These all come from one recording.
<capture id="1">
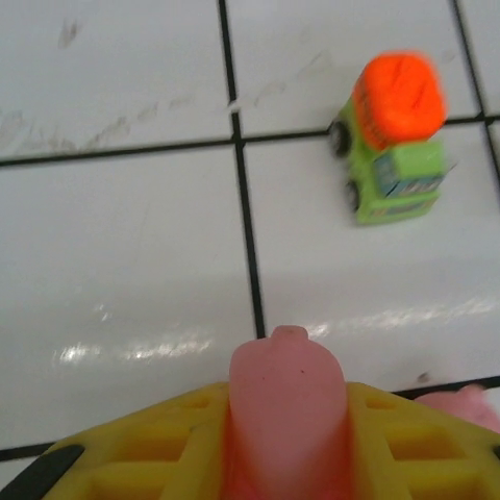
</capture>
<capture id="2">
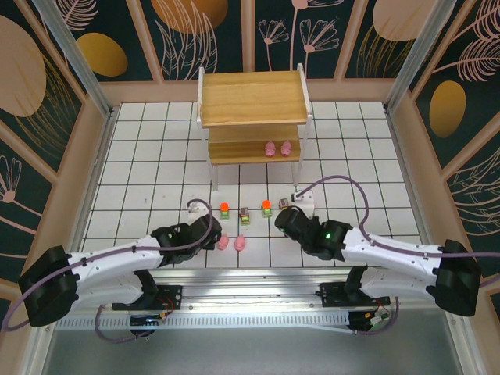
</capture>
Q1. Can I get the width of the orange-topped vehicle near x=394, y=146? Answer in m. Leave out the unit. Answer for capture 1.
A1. 0.040

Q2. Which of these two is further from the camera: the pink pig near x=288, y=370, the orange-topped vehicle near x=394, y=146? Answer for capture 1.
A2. orange-topped vehicle

